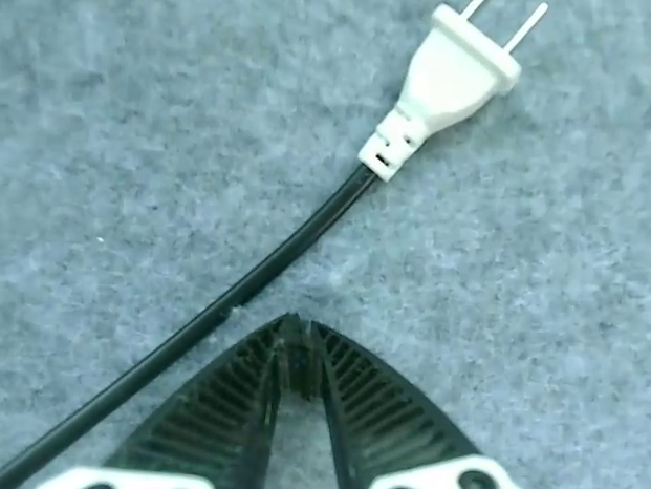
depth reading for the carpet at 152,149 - 13.4cm.
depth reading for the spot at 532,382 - 12.8cm.
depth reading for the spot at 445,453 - 8.3cm.
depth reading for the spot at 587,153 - 12.9cm.
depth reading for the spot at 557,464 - 12.8cm.
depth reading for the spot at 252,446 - 8.6cm.
